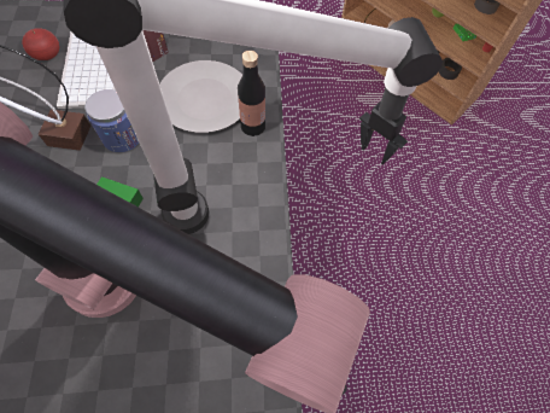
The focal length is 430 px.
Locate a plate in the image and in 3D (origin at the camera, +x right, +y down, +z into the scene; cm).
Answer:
(202, 96), at (-17.9, -27.5, 108.5)

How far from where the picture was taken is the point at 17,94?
3.540 feet

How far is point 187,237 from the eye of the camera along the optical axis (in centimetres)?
47.5

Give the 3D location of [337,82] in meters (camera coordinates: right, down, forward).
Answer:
(0.330, -0.656, 2.237)

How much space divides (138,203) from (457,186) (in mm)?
1547

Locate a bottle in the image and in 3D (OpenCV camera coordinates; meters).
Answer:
(251, 97), at (-0.049, -0.232, 0.913)

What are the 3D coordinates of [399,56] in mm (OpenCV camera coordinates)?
(182, -220, 606)

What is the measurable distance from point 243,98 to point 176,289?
57.1 cm

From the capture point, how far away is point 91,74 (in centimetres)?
109.0

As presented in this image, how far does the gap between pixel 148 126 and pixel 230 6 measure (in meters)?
0.214

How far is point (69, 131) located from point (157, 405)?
0.590 metres

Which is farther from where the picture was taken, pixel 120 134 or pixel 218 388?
pixel 120 134

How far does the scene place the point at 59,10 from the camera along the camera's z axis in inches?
47.51

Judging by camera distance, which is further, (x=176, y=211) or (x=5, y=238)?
(x=176, y=211)

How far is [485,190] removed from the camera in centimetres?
196.8

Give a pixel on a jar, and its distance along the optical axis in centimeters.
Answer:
(110, 121), 91.2 centimeters

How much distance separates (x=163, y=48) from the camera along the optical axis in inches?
44.36

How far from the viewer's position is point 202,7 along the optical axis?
475mm

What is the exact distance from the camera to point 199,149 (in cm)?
102.2
